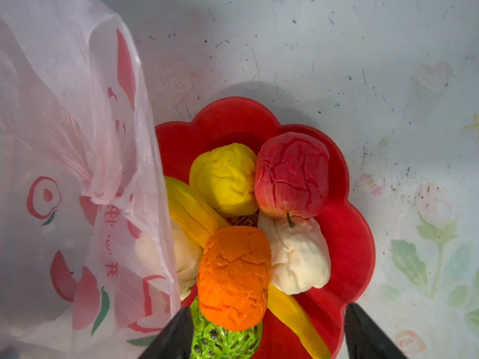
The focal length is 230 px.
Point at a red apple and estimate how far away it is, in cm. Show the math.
Position in the image: (291, 177)
Edges: (290, 214), (294, 132)
Apparent span = √((294 − 290)² + (214 − 132)²) = 82 px
Real span ≈ 6.3 cm
Depth = focal length × real span ÷ apparent span = 230 × 6.3 ÷ 82 = 17.7 cm
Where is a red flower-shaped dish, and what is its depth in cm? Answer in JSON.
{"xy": [233, 120], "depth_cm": 22.6}
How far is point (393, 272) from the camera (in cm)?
24.3
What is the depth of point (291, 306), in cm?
19.1
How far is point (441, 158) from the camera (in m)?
0.244
